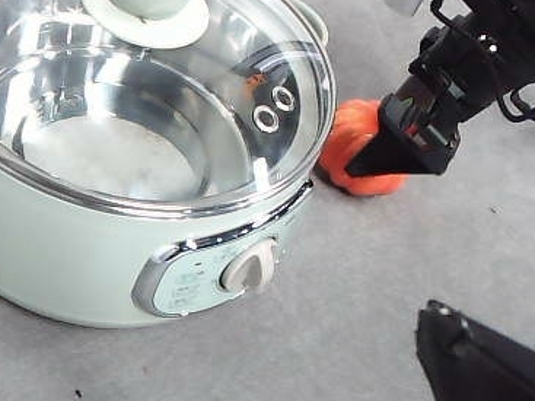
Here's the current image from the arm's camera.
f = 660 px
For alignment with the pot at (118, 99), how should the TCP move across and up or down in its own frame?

You'd move 2.4 inches left and 1.6 inches down.

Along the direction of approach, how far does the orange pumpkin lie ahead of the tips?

That'd be 15.2 inches.

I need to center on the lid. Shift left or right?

Left, I think.

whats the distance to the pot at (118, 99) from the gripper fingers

About 15.5 inches from the pot.

